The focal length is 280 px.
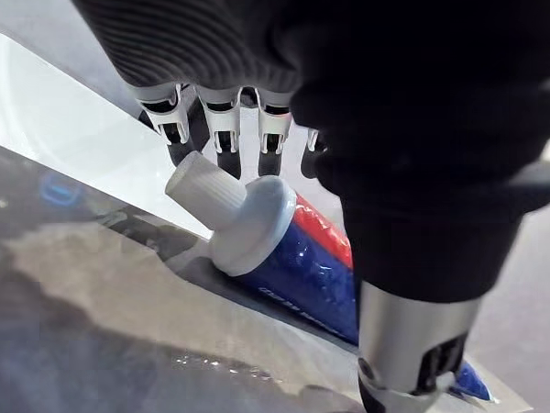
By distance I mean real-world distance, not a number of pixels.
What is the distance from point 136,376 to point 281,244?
5.4 centimetres

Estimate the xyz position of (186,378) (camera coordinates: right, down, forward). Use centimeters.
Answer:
(-2.0, 3.9, 6.2)

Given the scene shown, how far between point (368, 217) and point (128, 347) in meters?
0.078

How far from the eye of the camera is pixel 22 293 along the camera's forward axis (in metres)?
0.112

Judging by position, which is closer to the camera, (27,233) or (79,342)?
(79,342)

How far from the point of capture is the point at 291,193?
0.383 feet

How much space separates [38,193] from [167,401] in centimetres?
8.7

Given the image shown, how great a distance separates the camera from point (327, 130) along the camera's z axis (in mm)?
49

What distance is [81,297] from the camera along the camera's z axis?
0.119m

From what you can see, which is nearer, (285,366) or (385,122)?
(385,122)

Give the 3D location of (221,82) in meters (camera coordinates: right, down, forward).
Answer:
(-0.012, -0.029, 0.066)

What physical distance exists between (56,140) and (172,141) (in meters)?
0.191

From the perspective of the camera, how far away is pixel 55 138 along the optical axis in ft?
0.963

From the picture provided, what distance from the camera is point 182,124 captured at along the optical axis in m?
0.170

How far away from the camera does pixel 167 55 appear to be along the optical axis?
0.057 m

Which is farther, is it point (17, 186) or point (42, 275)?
point (42, 275)

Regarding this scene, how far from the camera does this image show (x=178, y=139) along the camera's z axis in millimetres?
184
